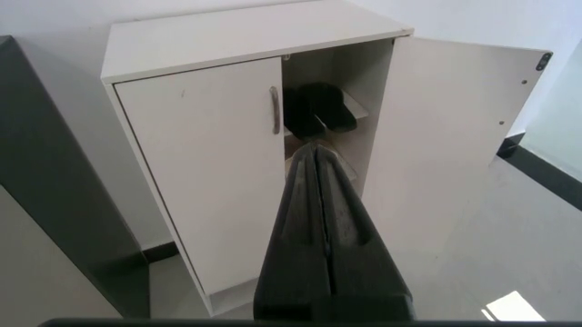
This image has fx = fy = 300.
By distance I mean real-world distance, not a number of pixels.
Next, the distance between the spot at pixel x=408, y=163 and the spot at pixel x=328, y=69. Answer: 30.0cm.
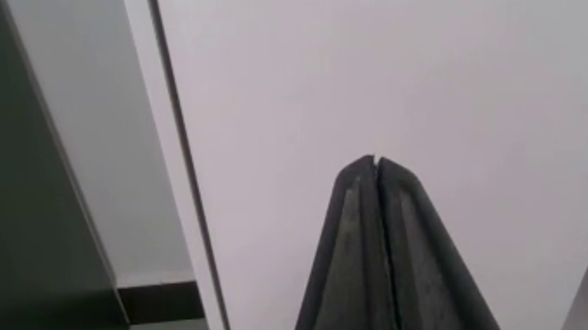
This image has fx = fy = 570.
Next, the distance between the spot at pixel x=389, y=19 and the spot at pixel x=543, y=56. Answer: 8.2cm.
